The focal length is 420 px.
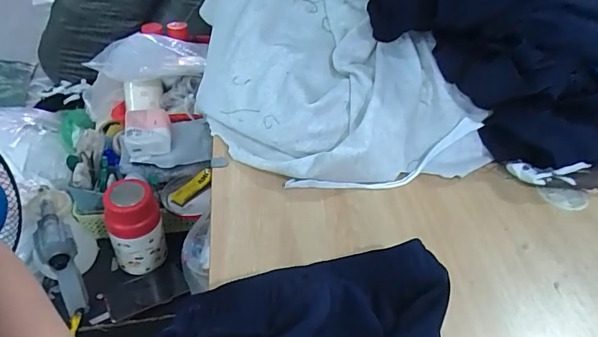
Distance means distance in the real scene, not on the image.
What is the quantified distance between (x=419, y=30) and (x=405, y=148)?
0.196 m

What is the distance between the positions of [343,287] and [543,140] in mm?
405

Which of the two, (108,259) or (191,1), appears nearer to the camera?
(108,259)

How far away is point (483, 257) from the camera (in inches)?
19.92

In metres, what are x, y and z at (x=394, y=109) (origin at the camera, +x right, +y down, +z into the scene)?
(0.133, -0.082, 0.581)

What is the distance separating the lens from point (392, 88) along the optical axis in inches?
22.96

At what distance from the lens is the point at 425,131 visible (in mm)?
619

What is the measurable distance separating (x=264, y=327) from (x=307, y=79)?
38.5 cm

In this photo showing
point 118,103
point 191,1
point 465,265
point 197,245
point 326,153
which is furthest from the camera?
point 191,1

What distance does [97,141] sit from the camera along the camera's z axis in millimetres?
946

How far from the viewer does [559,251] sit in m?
0.515

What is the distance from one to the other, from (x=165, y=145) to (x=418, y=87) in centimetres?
56.4

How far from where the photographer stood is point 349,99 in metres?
0.593

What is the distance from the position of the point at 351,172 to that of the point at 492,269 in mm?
206

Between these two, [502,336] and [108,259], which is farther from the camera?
[108,259]

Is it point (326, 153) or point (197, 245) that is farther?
point (197, 245)

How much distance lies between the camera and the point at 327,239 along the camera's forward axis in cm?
50.6

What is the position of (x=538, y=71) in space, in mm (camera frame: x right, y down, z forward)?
(330, -133, 576)

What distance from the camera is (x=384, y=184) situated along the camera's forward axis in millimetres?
583

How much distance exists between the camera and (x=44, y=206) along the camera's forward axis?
0.739 m

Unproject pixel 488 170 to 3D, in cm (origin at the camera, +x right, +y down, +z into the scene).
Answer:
(28.3, 0.4, 62.4)

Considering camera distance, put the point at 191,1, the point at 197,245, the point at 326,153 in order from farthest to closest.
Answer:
1. the point at 191,1
2. the point at 197,245
3. the point at 326,153

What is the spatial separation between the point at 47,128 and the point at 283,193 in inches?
45.34
